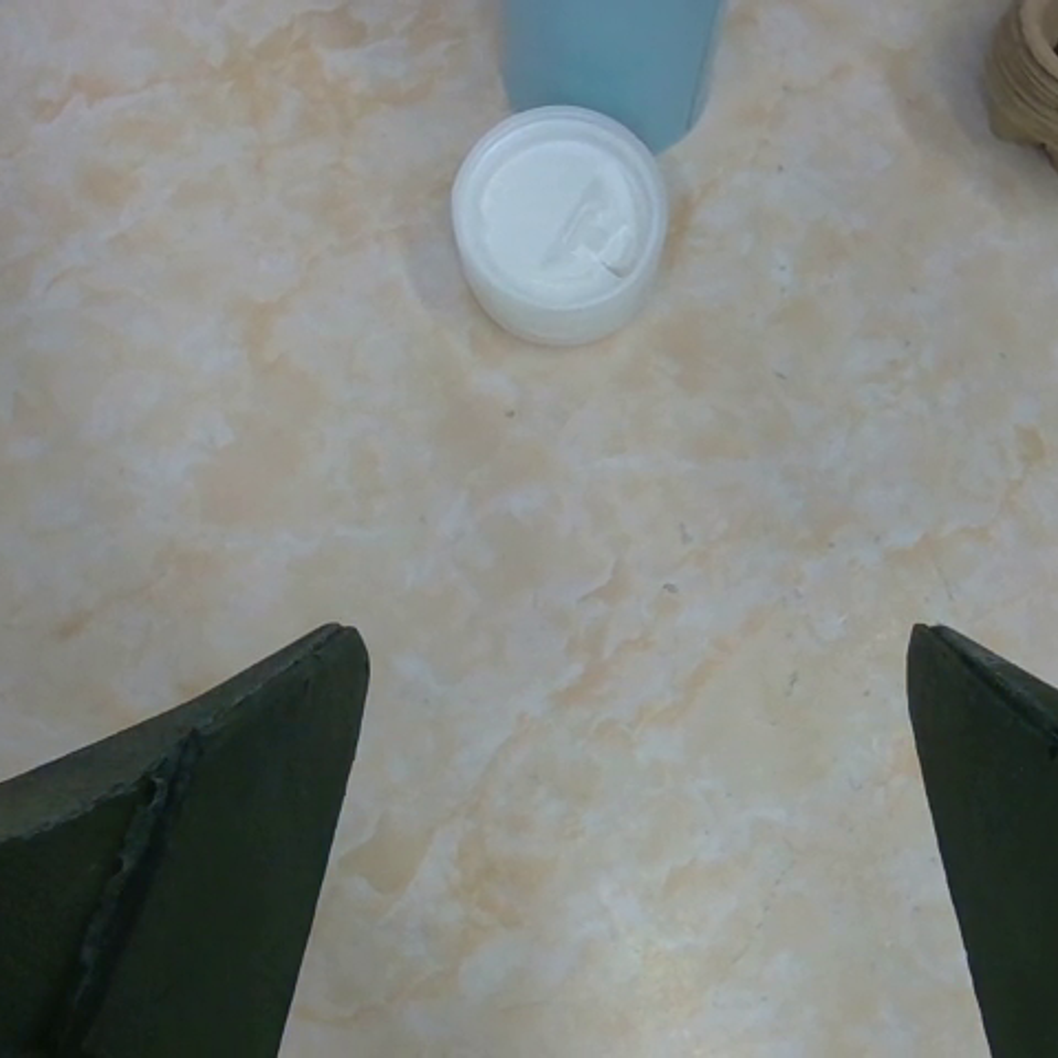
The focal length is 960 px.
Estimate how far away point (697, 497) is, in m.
0.442
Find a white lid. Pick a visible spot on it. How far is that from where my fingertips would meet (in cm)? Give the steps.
Where the fingertips would meet: pixel (633, 653), depth ~ 14.9 cm
White lid: pixel (560, 199), depth ~ 41.7 cm
Ahead = object depth - fingertip depth = 41.7 - 14.9 = 26.8 cm
Right of the fingertips ~ -3.2 cm
Down from the fingertips ~ -16.4 cm
Total distance = sqrt(ahead**2 + right**2 + down**2) = sqrt(26.8**2 + (-3.2)**2 + (-16.4)**2) = 31.6 cm
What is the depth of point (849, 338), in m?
0.464
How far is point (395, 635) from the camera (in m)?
0.419
